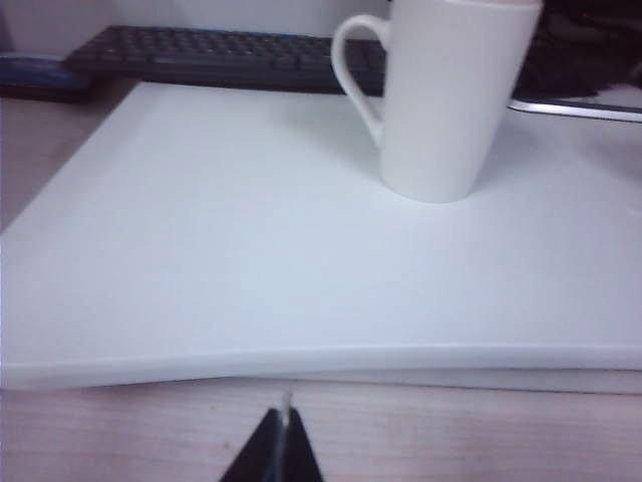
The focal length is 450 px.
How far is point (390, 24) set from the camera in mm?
276

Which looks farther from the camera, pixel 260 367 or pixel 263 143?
pixel 263 143

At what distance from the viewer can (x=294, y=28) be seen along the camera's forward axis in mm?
535

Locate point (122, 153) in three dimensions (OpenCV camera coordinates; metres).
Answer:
(-0.148, -0.064, 0.328)

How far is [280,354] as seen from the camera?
0.665ft

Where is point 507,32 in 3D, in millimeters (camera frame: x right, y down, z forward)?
(93, -110, 239)

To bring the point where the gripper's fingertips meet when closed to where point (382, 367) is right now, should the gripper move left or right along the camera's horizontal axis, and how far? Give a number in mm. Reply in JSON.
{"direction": "right", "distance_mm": 34}

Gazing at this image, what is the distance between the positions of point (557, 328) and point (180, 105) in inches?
13.41

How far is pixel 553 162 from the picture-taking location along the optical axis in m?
0.369

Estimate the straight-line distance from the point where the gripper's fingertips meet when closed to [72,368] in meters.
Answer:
0.134

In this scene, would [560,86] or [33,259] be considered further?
[560,86]

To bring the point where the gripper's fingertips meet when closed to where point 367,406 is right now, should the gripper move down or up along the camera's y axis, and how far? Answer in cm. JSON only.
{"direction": "down", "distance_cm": 4.6}

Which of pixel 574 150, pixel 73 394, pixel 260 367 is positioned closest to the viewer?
pixel 260 367

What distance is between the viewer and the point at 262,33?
505 mm

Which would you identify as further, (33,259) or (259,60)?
(259,60)

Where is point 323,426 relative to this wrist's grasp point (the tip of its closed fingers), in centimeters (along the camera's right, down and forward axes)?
(0.6, 5.3, 13.0)

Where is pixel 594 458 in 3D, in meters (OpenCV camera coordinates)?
(0.128, 0.104, 0.220)

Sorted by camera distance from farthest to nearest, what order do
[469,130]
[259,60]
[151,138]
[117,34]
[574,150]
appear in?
[117,34] → [259,60] → [574,150] → [151,138] → [469,130]

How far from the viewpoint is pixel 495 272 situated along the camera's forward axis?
256 mm

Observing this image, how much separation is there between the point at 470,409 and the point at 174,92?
0.363 m

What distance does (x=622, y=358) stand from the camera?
0.217 metres

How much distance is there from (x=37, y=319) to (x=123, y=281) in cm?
3.9

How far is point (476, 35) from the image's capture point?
9.44 inches

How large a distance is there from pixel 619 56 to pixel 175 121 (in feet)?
1.632

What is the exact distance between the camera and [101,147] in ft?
1.089

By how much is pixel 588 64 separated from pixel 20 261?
551 millimetres

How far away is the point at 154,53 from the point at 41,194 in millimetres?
209
